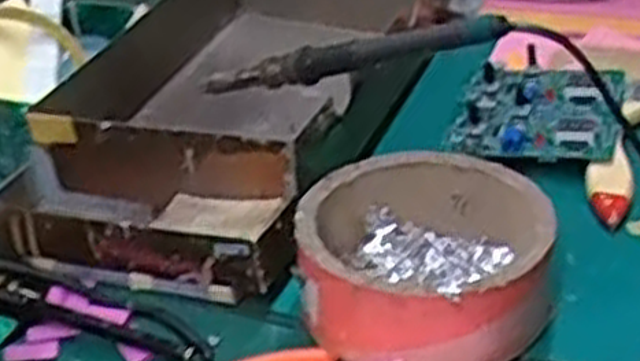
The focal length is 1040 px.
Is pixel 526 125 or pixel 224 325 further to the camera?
pixel 526 125

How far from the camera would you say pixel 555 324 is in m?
0.502

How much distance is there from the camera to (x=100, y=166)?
57.0cm

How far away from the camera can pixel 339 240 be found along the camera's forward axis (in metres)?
0.550

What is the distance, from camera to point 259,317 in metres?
0.519

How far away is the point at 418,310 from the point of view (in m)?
0.448

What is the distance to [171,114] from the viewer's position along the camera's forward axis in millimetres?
666

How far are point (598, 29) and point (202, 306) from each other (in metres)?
0.391

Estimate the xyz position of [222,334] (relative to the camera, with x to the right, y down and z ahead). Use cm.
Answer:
(-4.8, 7.6, 51.1)

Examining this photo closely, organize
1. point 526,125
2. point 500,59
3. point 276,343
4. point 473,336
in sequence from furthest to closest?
point 500,59 → point 526,125 → point 276,343 → point 473,336

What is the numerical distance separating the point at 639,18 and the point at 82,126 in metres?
0.463

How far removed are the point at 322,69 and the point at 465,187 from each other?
110 millimetres

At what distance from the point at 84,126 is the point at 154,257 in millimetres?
85

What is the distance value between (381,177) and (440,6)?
0.846 feet

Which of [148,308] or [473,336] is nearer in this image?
[473,336]

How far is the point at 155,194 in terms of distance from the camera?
565 millimetres

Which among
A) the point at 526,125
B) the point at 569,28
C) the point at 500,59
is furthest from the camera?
the point at 569,28

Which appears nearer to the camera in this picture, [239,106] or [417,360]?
[417,360]

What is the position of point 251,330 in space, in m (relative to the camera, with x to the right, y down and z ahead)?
(-0.034, 0.074, 0.514)

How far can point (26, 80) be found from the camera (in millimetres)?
638

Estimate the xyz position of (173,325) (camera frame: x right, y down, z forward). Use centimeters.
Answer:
(-7.2, 7.2, 51.4)

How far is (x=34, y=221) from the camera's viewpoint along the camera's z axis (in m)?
0.539

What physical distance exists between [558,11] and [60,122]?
0.417 m
